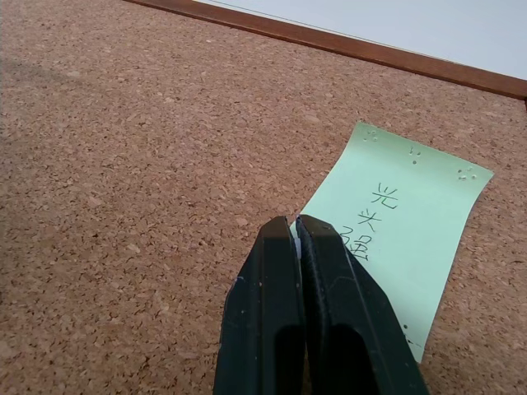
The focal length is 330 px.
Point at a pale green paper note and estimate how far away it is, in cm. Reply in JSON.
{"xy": [410, 192], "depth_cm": 12.1}
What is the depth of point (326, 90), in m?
0.161
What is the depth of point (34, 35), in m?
0.180
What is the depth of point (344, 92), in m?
0.160
